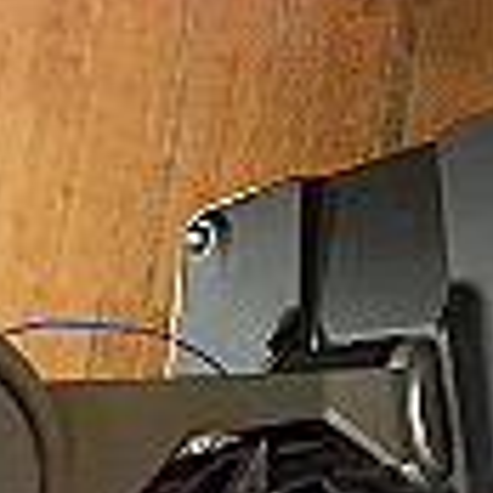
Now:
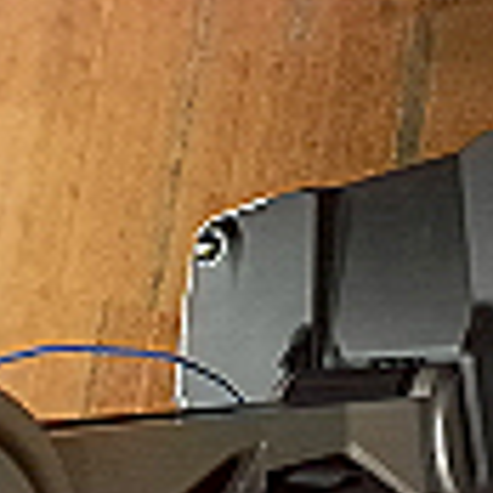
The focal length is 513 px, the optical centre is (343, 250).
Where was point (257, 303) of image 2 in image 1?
[246, 290]
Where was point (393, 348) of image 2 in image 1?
[375, 329]
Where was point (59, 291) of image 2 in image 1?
[54, 290]
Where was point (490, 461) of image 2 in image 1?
[466, 436]
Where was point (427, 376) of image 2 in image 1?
[405, 351]
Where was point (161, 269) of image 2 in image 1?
[155, 263]
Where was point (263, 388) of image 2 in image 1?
[252, 364]
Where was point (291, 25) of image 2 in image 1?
[278, 21]
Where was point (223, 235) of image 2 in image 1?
[212, 225]
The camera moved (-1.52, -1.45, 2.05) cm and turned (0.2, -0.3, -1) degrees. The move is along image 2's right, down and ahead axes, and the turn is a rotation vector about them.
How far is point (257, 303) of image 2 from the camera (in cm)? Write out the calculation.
Same point in image 1: (246, 290)
Lens distortion: small
With the camera's turn undone = (246, 290) rotated by (-0.2, 0.3, 1) degrees = (248, 290)
Shift in y = 290 − 303 = -13 px
Pixels from centre = 290 − 250 = 40 px
Depth = (focal length × move down − pixels from centre × move ahead) / shift = (513 × (-1.45) − 40 × 2.05) / (-13) = (-743.85 − 82) / (-13) = -825.85 / (-13) = 63.5 cm
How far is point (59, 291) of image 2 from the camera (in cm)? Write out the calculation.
Same point in image 1: (54, 290)
Lens distortion: small
With the camera's turn undone = (54, 290) rotated by (-0.2, 0.3, 1) degrees = (57, 287)
Shift in y = 287 − 291 = -4 px, too small to triangulate
Depth ≈ 146.4 cm
